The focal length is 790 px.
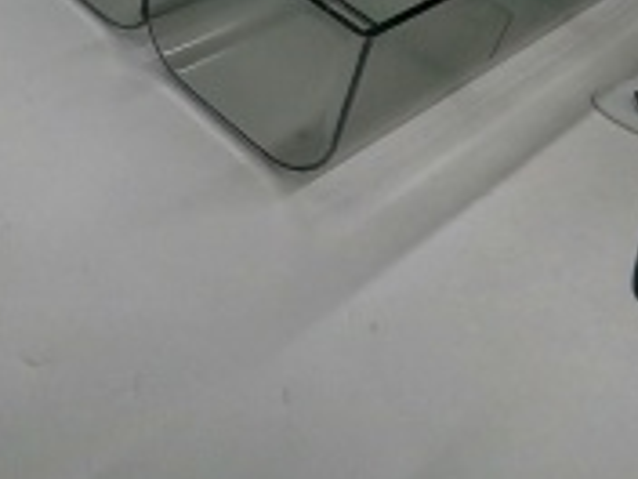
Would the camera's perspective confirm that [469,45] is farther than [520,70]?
No

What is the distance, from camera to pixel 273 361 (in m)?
0.148

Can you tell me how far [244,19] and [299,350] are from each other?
67mm

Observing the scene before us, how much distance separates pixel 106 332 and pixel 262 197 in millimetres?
48

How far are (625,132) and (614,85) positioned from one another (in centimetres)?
1.9

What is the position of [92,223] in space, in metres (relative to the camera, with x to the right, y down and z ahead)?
(-0.047, -0.003, 0.158)

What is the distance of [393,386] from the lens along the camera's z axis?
15.2cm

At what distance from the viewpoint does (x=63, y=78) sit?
182 mm

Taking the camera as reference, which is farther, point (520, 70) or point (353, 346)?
point (520, 70)

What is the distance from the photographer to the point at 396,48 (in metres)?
0.152

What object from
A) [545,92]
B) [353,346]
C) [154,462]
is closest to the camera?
[154,462]

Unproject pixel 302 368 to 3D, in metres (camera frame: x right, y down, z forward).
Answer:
(-0.004, 0.024, 0.149)

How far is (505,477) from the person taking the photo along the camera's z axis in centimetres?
14.6

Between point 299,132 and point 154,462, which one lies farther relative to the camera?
point 299,132

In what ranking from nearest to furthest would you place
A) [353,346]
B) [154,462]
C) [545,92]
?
[154,462], [353,346], [545,92]

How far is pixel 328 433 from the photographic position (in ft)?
0.467

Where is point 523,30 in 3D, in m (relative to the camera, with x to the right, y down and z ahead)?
(0.052, -0.054, 0.210)

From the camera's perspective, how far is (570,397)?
16.0 cm

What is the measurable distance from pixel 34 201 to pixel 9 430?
0.050 metres

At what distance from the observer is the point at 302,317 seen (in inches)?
6.14

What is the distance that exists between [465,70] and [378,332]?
75 millimetres

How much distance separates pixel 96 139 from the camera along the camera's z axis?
172mm

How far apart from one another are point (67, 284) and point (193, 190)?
0.036m
